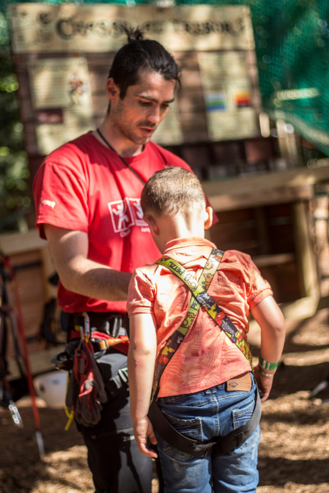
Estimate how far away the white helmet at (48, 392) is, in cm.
413.7
